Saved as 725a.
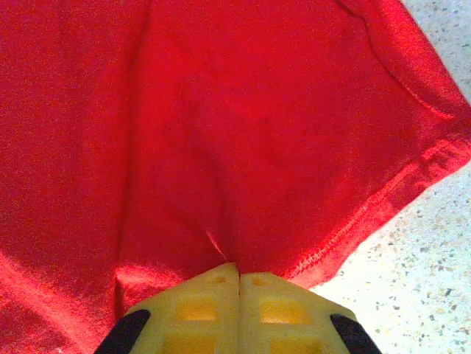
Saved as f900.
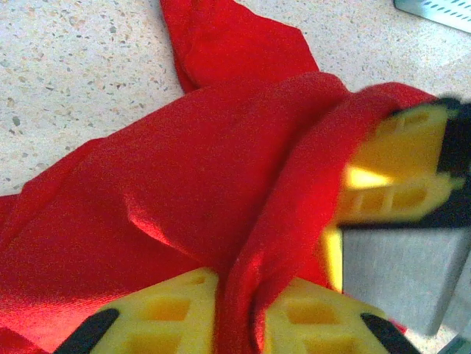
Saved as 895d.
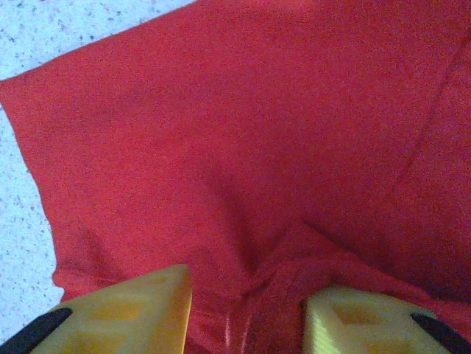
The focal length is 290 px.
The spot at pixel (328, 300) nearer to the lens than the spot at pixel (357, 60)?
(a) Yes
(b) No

(a) Yes

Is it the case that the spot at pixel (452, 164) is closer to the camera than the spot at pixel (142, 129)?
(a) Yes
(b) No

(a) Yes

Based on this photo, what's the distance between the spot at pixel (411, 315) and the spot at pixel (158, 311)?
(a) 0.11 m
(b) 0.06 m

(b) 0.06 m

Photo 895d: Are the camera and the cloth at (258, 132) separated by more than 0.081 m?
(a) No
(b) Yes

(b) Yes

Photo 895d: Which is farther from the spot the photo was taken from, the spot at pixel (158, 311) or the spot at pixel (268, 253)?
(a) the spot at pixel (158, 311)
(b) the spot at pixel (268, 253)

(b) the spot at pixel (268, 253)

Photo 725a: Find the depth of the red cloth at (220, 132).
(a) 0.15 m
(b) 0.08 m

(a) 0.15 m

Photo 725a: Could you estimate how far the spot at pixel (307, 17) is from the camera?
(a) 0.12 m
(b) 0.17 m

(b) 0.17 m

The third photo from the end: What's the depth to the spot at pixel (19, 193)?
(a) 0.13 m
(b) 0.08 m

(a) 0.13 m

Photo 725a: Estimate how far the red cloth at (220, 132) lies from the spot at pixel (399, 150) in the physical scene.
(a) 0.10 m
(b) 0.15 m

(a) 0.10 m

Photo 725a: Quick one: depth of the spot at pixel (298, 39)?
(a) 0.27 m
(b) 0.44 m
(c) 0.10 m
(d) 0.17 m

(d) 0.17 m

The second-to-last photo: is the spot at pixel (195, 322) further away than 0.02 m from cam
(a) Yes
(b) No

(a) Yes

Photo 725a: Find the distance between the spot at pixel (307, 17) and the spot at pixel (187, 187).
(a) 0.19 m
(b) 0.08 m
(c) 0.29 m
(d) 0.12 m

(d) 0.12 m

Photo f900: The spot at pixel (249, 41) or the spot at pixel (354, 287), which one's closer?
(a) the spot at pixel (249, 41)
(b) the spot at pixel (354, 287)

(b) the spot at pixel (354, 287)

